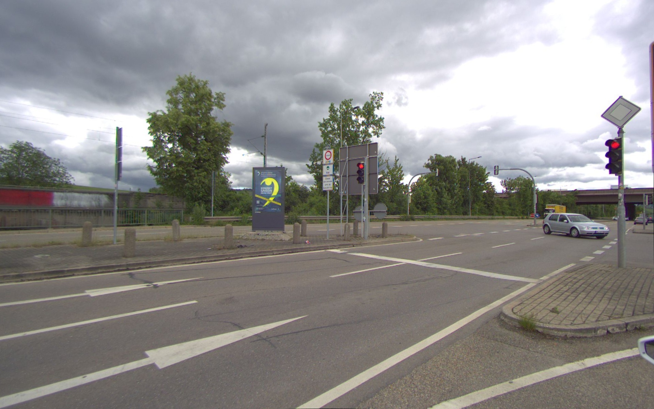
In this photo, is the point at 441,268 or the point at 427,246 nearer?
the point at 441,268

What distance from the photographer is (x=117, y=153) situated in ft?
36.4

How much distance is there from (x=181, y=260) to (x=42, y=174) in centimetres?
4916

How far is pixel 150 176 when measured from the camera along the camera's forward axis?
74.9ft

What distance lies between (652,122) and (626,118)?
0.52m

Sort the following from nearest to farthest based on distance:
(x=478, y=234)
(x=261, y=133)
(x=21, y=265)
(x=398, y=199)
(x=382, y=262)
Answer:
1. (x=21, y=265)
2. (x=382, y=262)
3. (x=478, y=234)
4. (x=261, y=133)
5. (x=398, y=199)

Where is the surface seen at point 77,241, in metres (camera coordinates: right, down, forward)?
(-7.80, 1.02, 10.39)

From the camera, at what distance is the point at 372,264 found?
28.0 ft

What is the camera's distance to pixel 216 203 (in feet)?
84.9

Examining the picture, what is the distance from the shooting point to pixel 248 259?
8.97m

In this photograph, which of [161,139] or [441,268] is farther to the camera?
[161,139]

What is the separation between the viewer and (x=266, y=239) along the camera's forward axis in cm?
1254

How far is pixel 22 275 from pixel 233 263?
13.1 ft

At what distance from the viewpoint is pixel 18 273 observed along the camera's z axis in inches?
252

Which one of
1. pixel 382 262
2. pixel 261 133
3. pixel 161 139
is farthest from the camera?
pixel 261 133

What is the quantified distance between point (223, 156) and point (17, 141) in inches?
1311

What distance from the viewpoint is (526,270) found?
8212 millimetres

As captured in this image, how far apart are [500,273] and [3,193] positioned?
28.2 m

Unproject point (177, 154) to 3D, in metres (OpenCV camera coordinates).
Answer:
(-10.56, -3.49, 23.27)

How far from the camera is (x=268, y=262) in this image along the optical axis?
852 centimetres

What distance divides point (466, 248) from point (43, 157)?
52097 millimetres

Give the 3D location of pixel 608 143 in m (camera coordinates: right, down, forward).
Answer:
(7.38, -1.61, 8.87)

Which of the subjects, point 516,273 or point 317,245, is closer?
point 516,273
